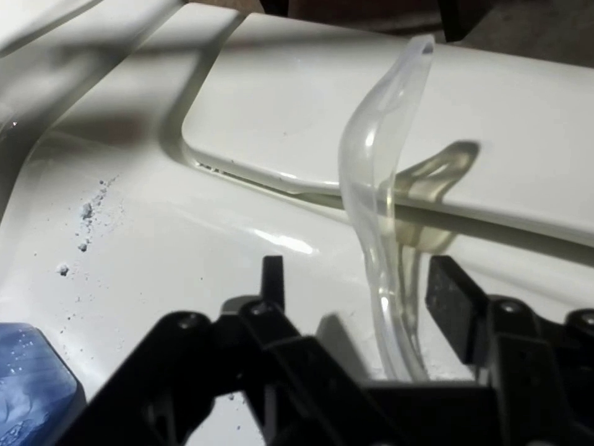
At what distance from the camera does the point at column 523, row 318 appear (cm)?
12.0
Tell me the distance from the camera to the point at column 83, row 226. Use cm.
25.3
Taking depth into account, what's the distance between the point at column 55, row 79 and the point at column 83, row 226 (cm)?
12.1
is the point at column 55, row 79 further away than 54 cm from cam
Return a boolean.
False
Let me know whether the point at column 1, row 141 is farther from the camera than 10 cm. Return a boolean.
True
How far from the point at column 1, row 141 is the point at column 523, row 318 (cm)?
31.2
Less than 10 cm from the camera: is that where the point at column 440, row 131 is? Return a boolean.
False
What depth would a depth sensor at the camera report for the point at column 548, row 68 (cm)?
24.7
